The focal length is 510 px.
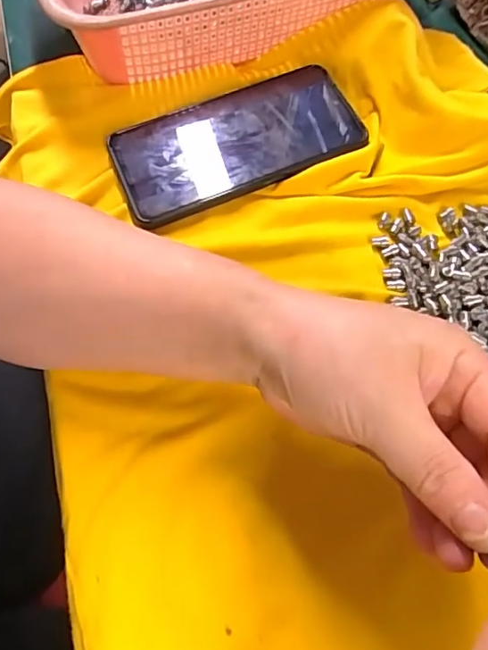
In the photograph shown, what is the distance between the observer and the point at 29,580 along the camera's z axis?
45.4 cm

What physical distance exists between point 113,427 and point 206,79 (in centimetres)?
24.6

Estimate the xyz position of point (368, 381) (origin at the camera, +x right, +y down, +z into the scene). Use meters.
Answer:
(0.043, 0.019, 0.185)

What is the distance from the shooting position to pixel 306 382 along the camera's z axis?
0.195 metres

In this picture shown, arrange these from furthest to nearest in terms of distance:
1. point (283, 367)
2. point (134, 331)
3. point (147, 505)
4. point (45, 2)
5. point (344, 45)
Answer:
point (344, 45), point (45, 2), point (147, 505), point (134, 331), point (283, 367)

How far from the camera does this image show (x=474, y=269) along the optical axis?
0.297 metres

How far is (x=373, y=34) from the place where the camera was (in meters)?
0.333

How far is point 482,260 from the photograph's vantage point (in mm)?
299

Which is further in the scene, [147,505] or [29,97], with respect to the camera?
[29,97]

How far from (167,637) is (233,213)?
0.729ft

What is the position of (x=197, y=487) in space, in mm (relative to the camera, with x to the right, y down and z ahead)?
(-22, 75, 251)

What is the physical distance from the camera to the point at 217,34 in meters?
0.332

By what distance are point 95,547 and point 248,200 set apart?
209 millimetres

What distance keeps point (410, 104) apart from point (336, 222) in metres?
0.095

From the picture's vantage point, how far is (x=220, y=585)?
0.237 m

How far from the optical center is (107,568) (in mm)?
238

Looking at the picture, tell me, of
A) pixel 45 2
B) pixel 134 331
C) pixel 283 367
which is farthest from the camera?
pixel 45 2

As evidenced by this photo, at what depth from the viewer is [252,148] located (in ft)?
1.062

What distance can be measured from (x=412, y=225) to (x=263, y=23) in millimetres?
176

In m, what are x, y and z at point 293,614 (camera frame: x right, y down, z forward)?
(0.020, 0.120, 0.232)

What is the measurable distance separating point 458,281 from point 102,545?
0.229 metres

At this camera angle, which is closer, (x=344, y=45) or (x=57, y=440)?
(x=57, y=440)
